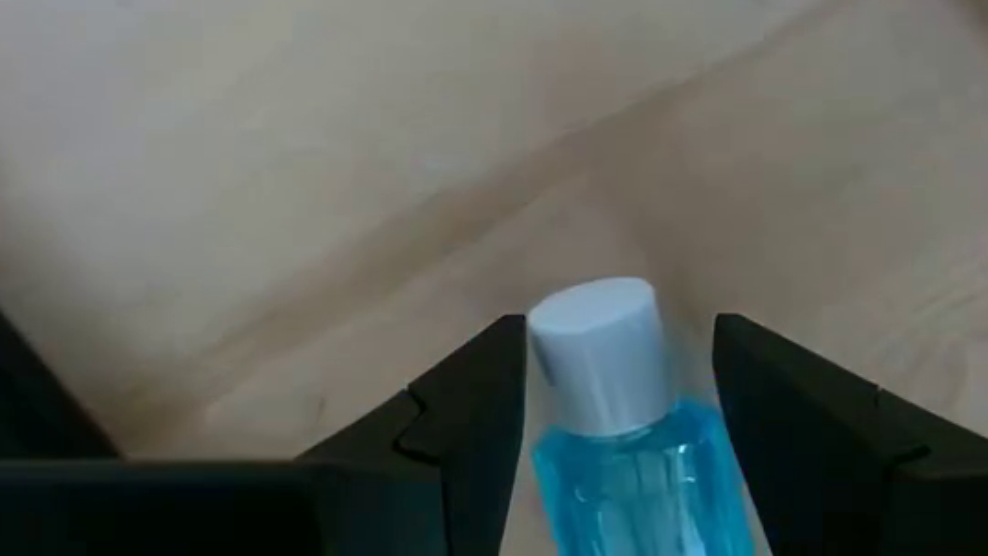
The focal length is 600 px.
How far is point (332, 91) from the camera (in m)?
0.106
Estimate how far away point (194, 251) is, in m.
0.115
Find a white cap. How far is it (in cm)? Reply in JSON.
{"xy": [598, 345], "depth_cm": 10.2}
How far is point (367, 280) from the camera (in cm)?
11.4
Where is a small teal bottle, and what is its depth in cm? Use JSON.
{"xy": [613, 448], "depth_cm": 10.8}
